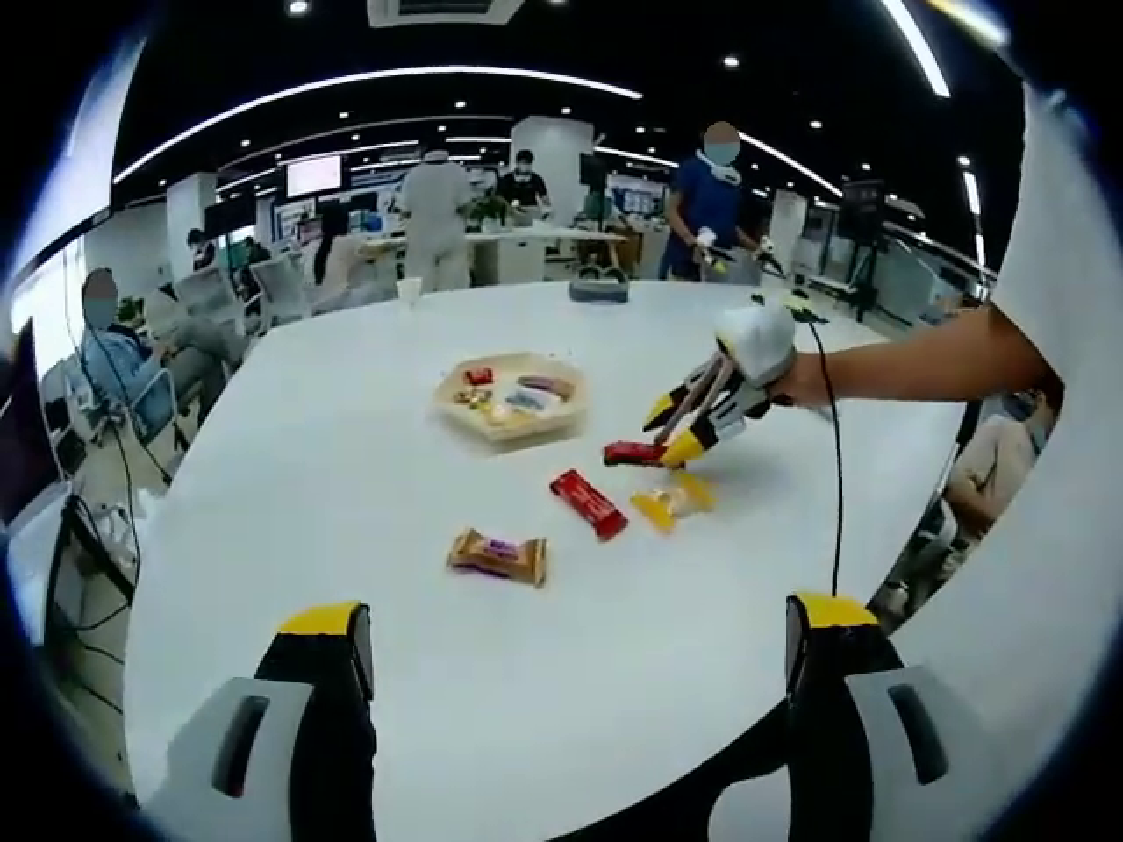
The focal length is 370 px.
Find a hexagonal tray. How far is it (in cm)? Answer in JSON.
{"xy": [509, 367], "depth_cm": 57.9}
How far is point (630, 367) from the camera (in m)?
0.641
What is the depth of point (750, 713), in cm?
19.0
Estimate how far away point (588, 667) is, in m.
0.229
